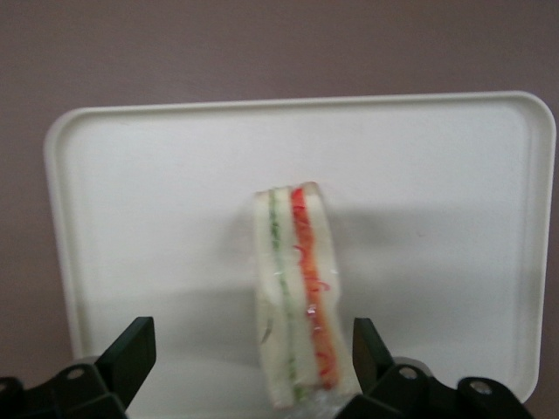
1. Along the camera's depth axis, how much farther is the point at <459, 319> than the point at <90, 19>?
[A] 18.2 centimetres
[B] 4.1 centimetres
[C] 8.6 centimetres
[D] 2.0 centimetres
[B]
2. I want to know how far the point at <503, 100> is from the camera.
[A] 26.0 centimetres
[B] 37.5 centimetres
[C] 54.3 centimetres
[A]
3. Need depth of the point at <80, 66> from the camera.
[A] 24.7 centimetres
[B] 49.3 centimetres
[A]
